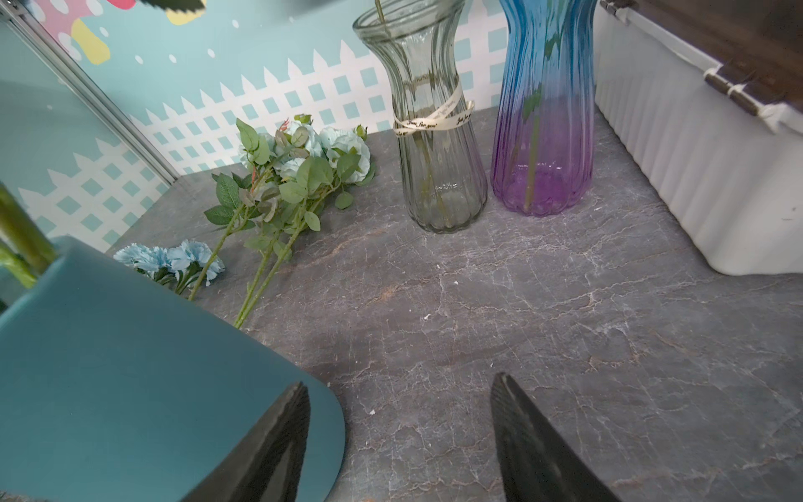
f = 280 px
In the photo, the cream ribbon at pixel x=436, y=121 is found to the right of the gripper.
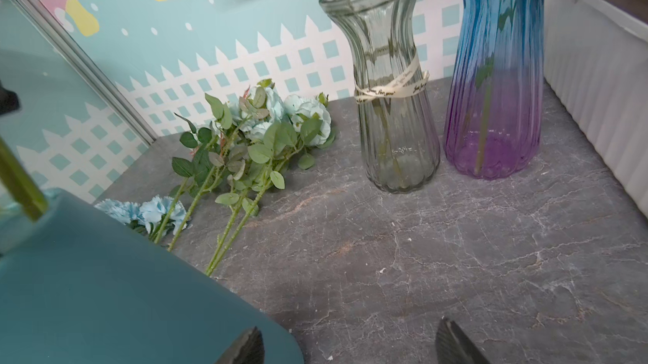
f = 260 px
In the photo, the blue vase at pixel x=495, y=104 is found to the right of the gripper.
